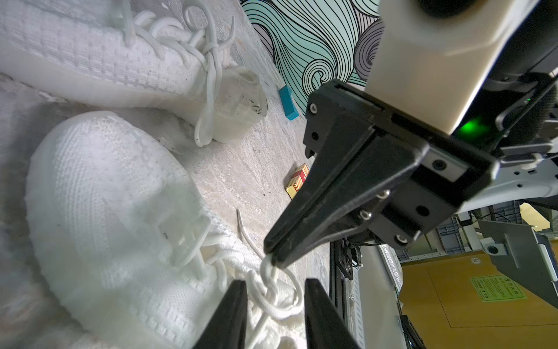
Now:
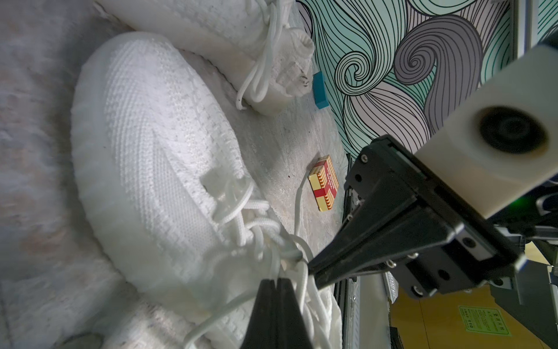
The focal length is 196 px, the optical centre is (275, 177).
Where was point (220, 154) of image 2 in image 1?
[178, 199]
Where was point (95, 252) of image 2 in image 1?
[64, 320]
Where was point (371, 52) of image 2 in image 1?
[332, 57]
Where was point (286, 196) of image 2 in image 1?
[263, 215]
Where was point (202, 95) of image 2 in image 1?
[152, 151]
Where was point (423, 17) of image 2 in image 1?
[372, 19]
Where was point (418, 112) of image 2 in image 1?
hidden
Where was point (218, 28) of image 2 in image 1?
[161, 85]
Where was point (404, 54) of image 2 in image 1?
[362, 55]
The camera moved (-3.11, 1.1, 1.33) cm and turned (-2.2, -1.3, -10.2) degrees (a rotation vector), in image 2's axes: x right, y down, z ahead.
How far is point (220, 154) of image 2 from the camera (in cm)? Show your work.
Match in image 1: (178, 199)
Lens distortion: small
Without the rotation = (178, 199) rotated by (2.2, 1.3, 10.2) degrees = (182, 174)
Shift in x = 182 - 220 = -38 px
Pixels from centre = 182 - 275 = -93 px
Depth = (focal length * move right - pixels from centre * move ahead) / shift = (196 * (-3.11) - (-93) * 1.33) / (-38) = (-609.56 - (-123.69)) / (-38) = -485.87 / (-38) = 12.8 cm
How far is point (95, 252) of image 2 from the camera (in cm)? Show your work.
Match in image 1: (64, 320)
Lens distortion: small, but non-square pixels can throw off triangulation
Depth by eye: about 9.1 cm
